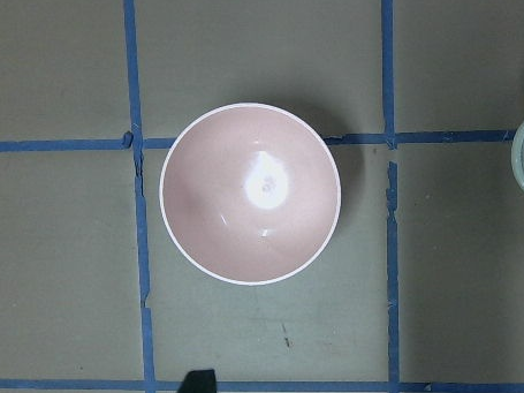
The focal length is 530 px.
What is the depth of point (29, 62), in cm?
50.3
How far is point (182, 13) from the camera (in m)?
0.492
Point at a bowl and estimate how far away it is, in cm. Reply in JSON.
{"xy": [251, 193], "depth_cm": 49.6}
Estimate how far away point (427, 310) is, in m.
0.502
